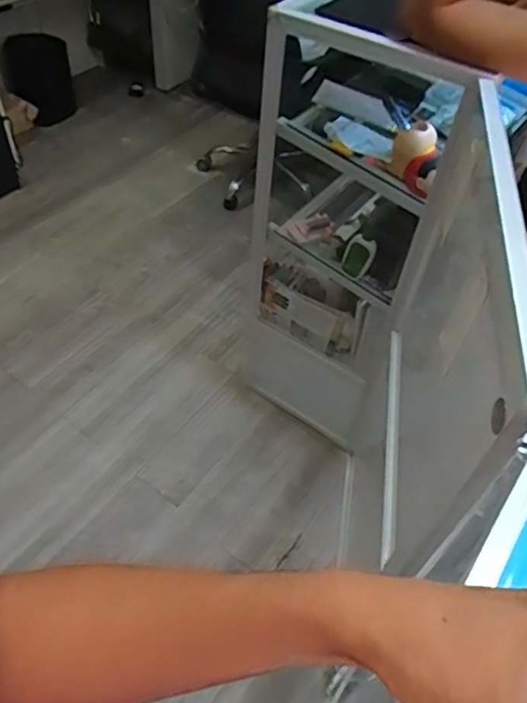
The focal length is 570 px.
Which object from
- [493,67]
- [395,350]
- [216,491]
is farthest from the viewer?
[216,491]

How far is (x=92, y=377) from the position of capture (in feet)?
5.833

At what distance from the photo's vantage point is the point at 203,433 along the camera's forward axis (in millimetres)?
1675

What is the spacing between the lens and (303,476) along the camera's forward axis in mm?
1650

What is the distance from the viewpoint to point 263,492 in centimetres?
165.4

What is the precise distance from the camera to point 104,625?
1.026ft

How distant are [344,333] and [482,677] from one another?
1.232 metres

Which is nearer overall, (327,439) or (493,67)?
(493,67)

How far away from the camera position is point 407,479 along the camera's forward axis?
153.2 centimetres

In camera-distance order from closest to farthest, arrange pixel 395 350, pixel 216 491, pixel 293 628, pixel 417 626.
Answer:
pixel 417 626, pixel 293 628, pixel 395 350, pixel 216 491

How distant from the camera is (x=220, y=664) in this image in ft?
1.013

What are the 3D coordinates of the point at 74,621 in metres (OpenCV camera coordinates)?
(-0.107, 0.153, 0.315)

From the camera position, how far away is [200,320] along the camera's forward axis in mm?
2007

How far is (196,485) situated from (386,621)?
1.391 metres

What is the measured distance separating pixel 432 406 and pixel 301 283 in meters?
0.463

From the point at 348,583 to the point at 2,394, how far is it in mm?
1631

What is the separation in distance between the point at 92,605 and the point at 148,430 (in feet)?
4.556

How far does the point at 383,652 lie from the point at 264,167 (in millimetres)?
1090

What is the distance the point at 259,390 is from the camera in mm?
1802

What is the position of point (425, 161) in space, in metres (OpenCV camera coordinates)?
(0.288, -0.340, 1.054)

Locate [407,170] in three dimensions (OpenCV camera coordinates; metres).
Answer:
(0.260, -0.327, 1.063)

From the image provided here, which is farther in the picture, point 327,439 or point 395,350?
point 327,439

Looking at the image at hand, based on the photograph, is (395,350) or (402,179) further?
(395,350)
